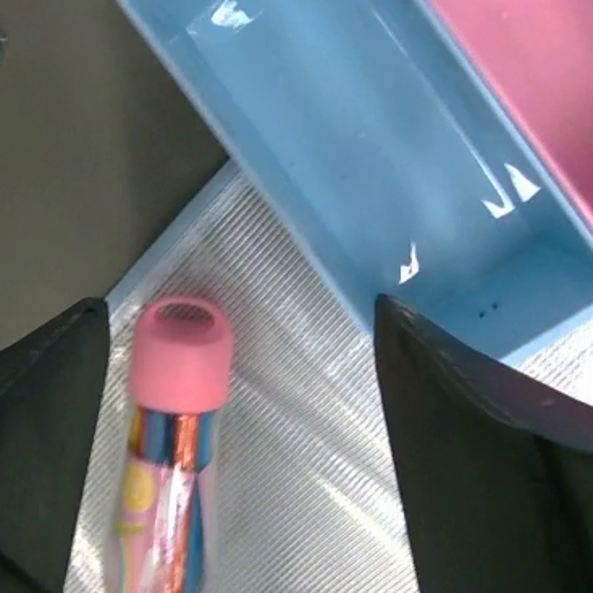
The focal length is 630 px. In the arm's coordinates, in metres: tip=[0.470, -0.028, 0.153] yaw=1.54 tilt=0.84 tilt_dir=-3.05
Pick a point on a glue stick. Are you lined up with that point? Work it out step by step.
Glue stick: pixel (165, 454)
Going straight down, the gripper lands at: (282, 260)
Error right in the image ~ -0.044 m
Error up in the image ~ -0.074 m
Image right, in the arm's axes = (cos(yaw), sin(yaw)) = (cos(1.54), sin(1.54)) = (0.031, 1.000)
Image up, in the arm's axes = (-sin(yaw), cos(yaw)) = (-1.000, 0.031)
Move = error right * image right + error up * image up = -0.044 * (0.031, 1.000) + (-0.074) * (-1.000, 0.031) = (0.073, -0.046) m
New position = tip + move = (0.470, -0.028) + (0.073, -0.046) = (0.543, -0.074) m
Length of the move = sqrt(0.073**2 + (-0.046)**2) = 0.086 m
Lined up (within 0.02 m)? 0.086 >= 0.02, so no
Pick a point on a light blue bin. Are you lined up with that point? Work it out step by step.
Light blue bin: pixel (356, 115)
Going straight down, the gripper lands at: (282, 260)
Error right in the image ~ 0.031 m
Error up in the image ~ 0.061 m
Image right, in the arm's axes = (cos(yaw), sin(yaw)) = (cos(1.54), sin(1.54)) = (0.031, 1.000)
Image up, in the arm's axes = (-sin(yaw), cos(yaw)) = (-1.000, 0.031)
Move = error right * image right + error up * image up = 0.031 * (0.031, 1.000) + 0.061 * (-1.000, 0.031) = (-0.060, 0.033) m
New position = tip + move = (0.470, -0.028) + (-0.060, 0.033) = (0.410, 0.005) m
Length of the move = sqrt((-0.060)**2 + 0.033**2) = 0.068 m
Lined up (within 0.02 m)? 0.068 >= 0.02, so no
